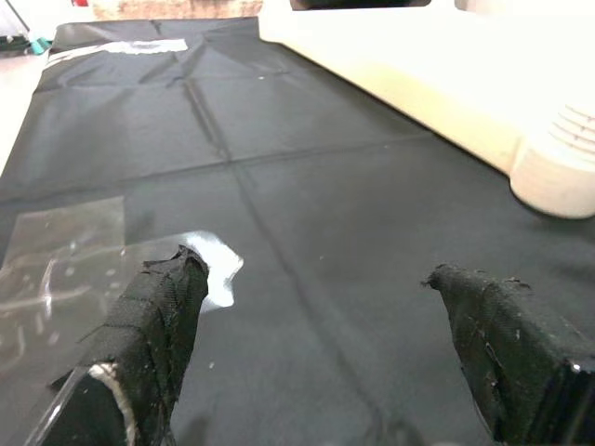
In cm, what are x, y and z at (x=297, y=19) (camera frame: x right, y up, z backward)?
(-0.4, 30.5, -56.0)

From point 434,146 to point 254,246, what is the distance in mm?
197

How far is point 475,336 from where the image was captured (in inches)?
3.30

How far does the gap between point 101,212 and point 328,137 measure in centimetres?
19.8

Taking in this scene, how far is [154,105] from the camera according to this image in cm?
39.4

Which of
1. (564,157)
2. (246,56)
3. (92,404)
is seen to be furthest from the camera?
(246,56)

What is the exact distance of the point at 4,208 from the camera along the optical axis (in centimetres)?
25.6

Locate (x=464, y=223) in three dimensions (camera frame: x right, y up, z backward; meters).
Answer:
(0.110, 0.000, -0.253)

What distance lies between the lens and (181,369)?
0.269ft

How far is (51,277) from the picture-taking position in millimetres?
209

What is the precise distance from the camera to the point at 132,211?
257 mm

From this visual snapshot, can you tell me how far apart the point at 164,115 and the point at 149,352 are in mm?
354

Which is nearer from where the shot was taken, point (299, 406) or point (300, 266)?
point (299, 406)

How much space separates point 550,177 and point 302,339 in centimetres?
19.9

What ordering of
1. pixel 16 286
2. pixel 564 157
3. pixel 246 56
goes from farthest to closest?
pixel 246 56 > pixel 564 157 > pixel 16 286

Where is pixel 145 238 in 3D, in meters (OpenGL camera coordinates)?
(-0.097, -0.009, -0.237)

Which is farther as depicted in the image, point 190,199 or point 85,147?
point 85,147

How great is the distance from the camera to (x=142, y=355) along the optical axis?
0.065 meters

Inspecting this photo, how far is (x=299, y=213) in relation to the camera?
0.259 metres

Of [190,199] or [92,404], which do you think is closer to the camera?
[92,404]

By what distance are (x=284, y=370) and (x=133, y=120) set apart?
0.301m

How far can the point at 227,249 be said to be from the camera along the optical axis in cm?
23.0
